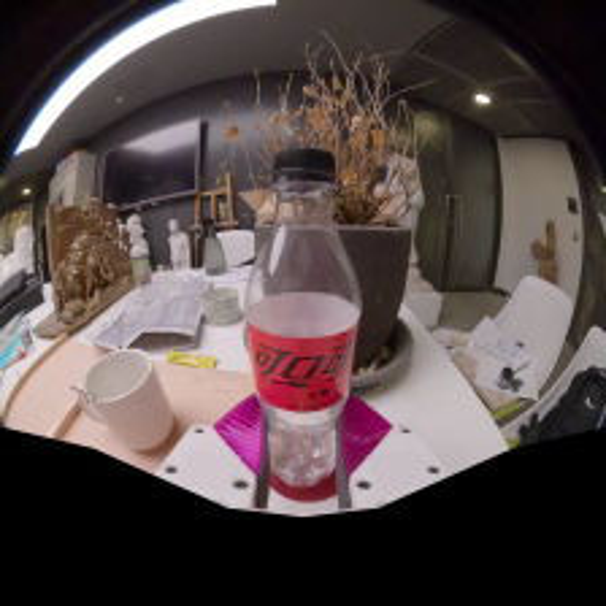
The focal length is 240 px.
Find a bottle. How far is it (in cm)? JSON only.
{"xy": [304, 301], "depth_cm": 8.4}
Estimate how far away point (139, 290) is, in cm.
62.6
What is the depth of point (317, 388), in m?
0.097
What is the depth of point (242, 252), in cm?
161.4
